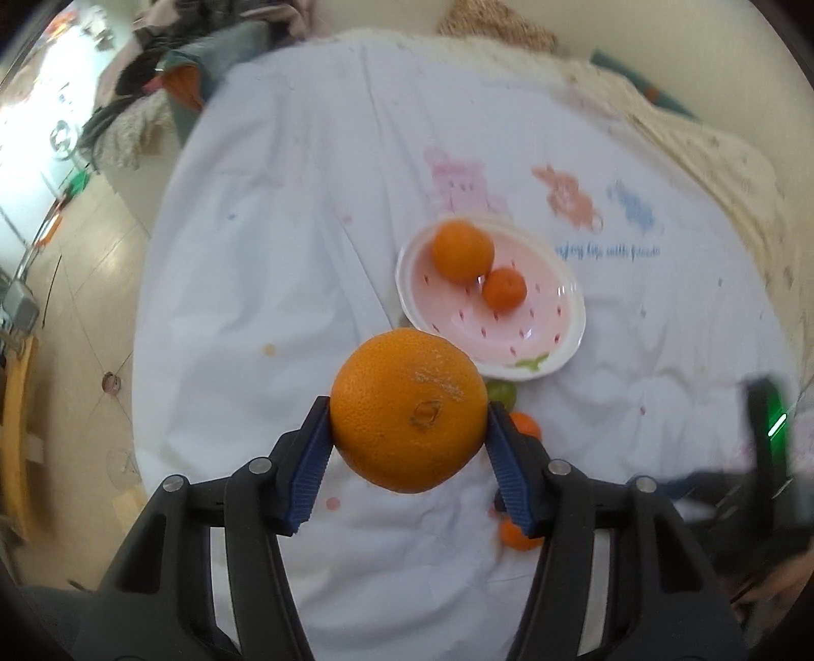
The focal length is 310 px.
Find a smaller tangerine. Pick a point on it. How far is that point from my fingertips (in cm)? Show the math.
Where the fingertips would meet: at (408, 408), depth ≈ 13.1 cm
Smaller tangerine: at (503, 289), depth ≈ 28.8 cm
Ahead = object depth − fingertip depth = 28.8 − 13.1 = 15.7 cm
Right of the fingertips ≈ 9.1 cm
Down from the fingertips ≈ -7.0 cm
Distance = √(ahead² + right² + down²) = √(15.7² + 9.1² + (-7.0)²) = 19.4 cm
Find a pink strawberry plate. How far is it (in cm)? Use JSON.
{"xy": [554, 325], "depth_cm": 30.1}
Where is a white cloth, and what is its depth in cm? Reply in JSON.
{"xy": [254, 284], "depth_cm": 25.9}
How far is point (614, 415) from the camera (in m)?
0.256
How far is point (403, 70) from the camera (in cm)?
52.2
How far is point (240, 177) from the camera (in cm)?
31.3
